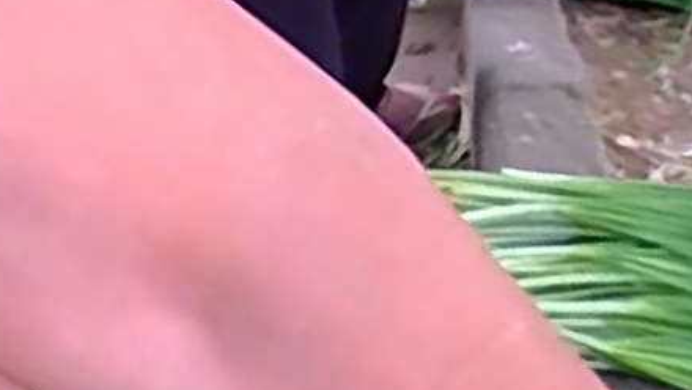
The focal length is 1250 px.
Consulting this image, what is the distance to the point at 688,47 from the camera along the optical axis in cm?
111.0

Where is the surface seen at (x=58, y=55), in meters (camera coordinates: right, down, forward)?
(-0.039, -0.019, 0.174)

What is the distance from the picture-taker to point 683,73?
3.502 ft

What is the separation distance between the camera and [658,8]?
46.08 inches

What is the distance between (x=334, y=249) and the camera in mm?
200

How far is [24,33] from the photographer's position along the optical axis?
0.171 metres

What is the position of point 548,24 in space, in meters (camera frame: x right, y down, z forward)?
(0.183, -0.153, 1.138)

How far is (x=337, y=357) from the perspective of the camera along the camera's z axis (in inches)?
8.16

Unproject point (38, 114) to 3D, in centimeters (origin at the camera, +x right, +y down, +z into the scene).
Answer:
(-4.2, -1.1, 17.2)

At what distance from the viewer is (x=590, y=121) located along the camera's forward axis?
97.4 centimetres

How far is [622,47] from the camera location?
3.800ft

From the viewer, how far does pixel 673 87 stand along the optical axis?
1.054 m
